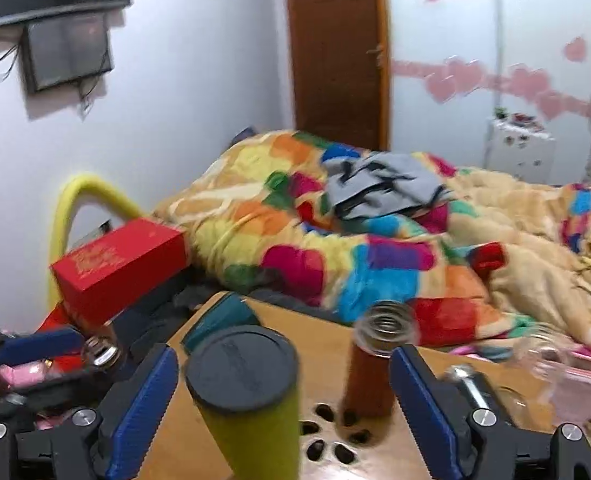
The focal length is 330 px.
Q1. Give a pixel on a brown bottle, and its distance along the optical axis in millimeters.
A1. 372,377, 283 mm

